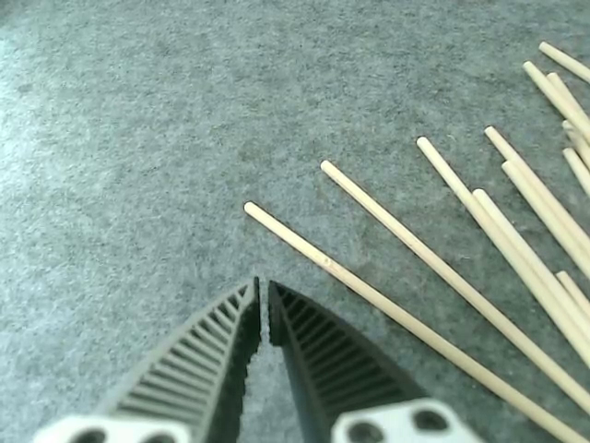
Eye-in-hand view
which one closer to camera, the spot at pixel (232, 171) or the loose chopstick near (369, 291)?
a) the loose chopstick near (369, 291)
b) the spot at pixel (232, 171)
a

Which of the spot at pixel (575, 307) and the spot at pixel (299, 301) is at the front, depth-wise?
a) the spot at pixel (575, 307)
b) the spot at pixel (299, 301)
b

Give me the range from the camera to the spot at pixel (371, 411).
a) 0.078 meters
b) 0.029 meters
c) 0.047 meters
a

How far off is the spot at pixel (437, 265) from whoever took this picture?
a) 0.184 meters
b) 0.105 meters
a

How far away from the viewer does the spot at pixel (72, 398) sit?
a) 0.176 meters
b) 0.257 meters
a

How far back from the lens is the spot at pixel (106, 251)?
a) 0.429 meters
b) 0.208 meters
b

